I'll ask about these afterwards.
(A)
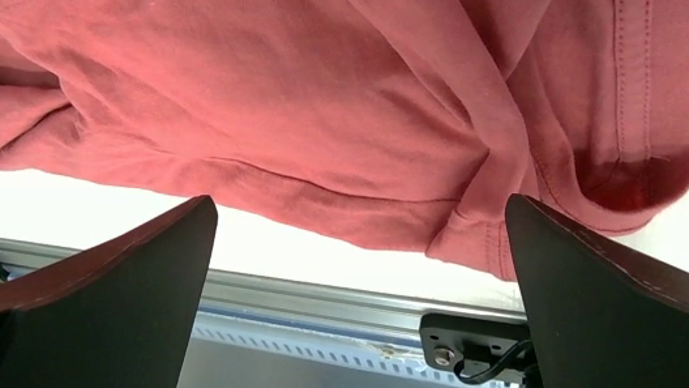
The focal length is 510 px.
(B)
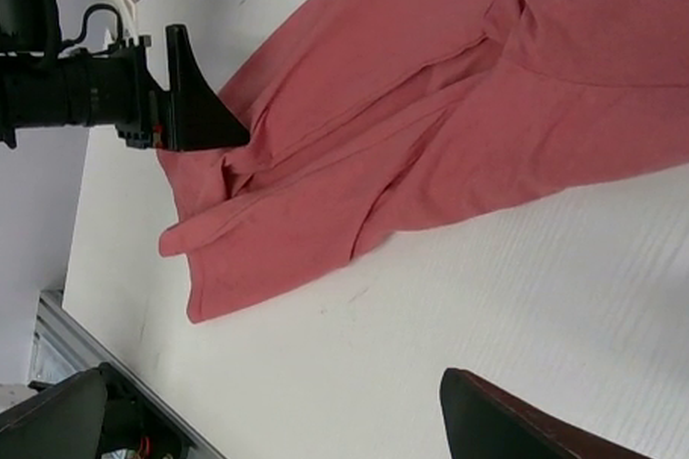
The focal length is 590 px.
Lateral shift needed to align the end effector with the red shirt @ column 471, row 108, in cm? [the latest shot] 14.2 to the right
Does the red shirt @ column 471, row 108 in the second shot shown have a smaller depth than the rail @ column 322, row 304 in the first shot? no
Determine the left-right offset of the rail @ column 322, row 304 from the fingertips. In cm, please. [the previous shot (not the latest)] 2.7 to the left
